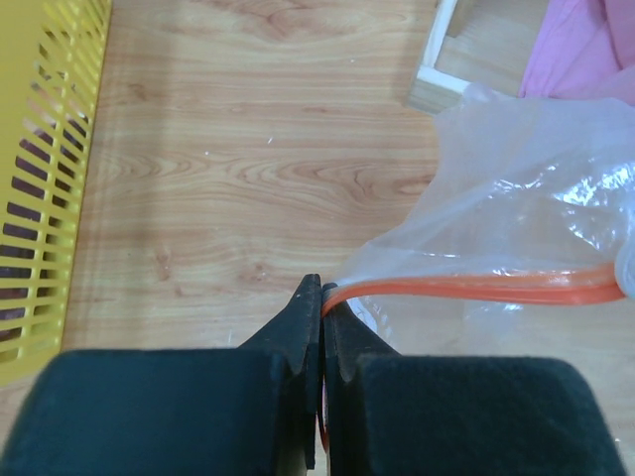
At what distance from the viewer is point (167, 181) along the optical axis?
0.382m

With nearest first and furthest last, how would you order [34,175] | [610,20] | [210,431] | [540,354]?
1. [210,431]
2. [34,175]
3. [540,354]
4. [610,20]

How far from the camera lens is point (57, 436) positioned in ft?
0.099

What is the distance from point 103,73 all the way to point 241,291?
0.884 ft

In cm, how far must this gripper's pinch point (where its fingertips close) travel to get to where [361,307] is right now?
22.1

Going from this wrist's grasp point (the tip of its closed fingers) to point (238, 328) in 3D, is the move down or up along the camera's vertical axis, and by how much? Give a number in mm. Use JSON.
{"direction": "down", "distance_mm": 63}

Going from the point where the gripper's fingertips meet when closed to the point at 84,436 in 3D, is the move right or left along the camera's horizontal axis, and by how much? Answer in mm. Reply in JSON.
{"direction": "left", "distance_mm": 18}

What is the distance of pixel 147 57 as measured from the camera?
1.323 feet

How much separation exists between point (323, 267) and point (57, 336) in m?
0.244

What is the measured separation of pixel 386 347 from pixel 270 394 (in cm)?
5.1

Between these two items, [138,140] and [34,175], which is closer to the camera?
[34,175]

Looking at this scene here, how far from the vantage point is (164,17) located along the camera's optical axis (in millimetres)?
412

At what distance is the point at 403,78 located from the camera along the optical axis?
413 millimetres

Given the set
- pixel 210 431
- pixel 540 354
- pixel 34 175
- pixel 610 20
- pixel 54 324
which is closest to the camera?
pixel 210 431

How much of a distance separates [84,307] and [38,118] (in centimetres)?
17.0

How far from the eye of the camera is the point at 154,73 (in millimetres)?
400

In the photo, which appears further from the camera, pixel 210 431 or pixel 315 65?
pixel 315 65

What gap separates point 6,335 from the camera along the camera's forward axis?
0.941ft

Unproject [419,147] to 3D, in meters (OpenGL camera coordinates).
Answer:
(0.099, 0.098, -0.400)

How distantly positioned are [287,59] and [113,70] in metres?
0.181

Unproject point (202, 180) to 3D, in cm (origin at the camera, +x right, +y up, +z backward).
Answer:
(-12.0, 6.0, -38.3)

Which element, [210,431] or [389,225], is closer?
[210,431]

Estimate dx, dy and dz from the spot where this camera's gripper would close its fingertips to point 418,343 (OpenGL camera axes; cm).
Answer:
(9.0, -7.8, -21.7)

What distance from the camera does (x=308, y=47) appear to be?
16.29 inches

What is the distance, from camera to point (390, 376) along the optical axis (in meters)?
0.034

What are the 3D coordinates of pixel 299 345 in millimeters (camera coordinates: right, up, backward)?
(-5, -23, -85)

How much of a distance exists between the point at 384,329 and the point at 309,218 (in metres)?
0.129
